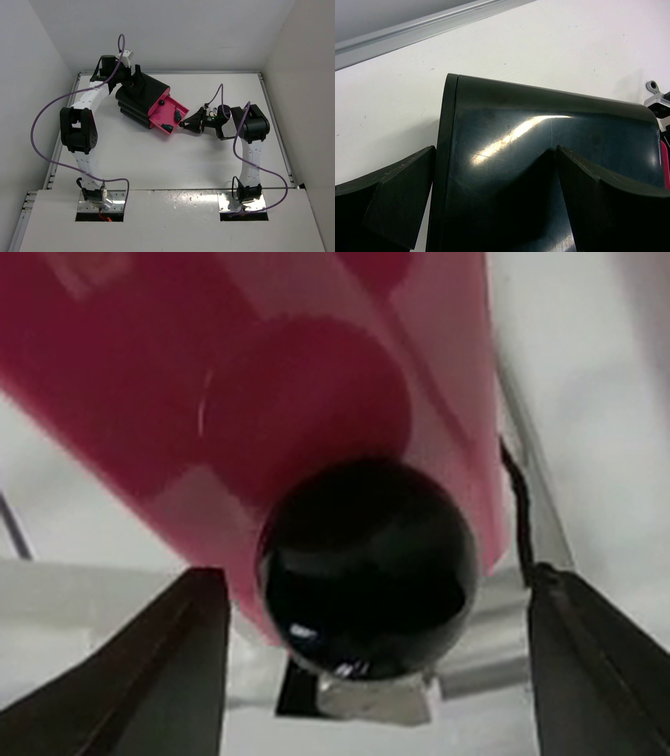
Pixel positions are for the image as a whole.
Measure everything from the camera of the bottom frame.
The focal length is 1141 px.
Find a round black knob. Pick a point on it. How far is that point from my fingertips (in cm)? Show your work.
Where the fingertips would meet: pixel (378, 594), depth ≈ 14.9 cm
Round black knob: pixel (368, 560), depth ≈ 14.3 cm
Forward = object depth - fingertip depth = 14.3 - 14.9 = -0.6 cm
Right of the fingertips ≈ -0.1 cm
Down from the fingertips ≈ -0.5 cm
Straight-line distance = sqrt(forward^2 + right^2 + down^2) = sqrt((-0.6)^2 + (-0.1)^2 + (-0.5)^2) = 0.8 cm
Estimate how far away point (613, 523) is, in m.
0.400
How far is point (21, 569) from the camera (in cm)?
58.6
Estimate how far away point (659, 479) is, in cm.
28.5
